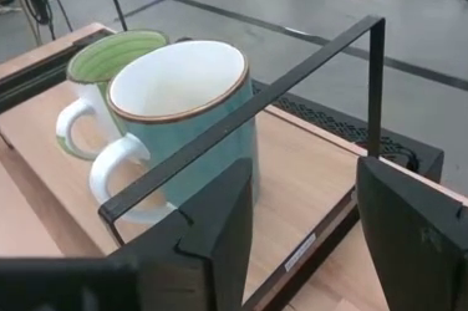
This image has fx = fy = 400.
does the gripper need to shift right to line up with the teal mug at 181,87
Nope.
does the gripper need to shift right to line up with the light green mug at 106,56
Nope.
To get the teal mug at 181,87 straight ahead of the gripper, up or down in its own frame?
down
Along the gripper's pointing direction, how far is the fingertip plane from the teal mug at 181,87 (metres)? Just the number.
0.168
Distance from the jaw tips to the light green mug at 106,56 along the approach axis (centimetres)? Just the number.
25.3
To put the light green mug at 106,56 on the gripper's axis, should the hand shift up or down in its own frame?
down
